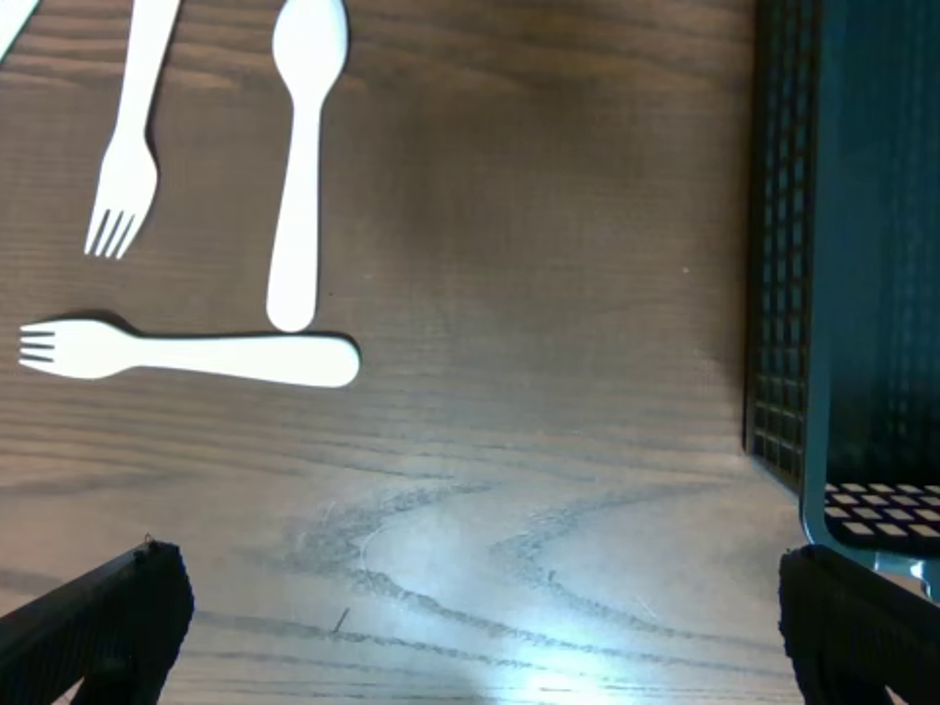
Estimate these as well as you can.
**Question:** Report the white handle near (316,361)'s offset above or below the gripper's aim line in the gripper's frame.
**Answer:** down: 6.1 cm

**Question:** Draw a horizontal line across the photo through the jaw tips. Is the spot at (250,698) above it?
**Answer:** no

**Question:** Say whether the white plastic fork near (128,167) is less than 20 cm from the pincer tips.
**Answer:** no

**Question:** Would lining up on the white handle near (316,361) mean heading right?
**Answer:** no

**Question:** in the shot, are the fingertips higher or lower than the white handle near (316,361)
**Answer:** lower

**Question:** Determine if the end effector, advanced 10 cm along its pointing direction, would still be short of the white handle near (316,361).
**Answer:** yes

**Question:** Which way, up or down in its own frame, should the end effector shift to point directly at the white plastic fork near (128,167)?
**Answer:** up

